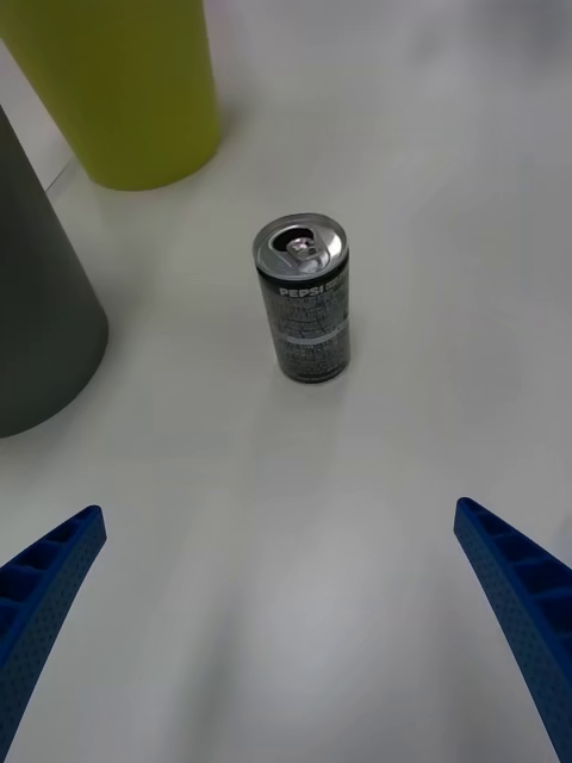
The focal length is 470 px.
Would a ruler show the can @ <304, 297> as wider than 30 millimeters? Yes
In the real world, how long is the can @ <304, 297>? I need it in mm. Approximately 109 millimeters
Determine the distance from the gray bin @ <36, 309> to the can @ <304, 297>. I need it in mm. Approximately 164 millimeters
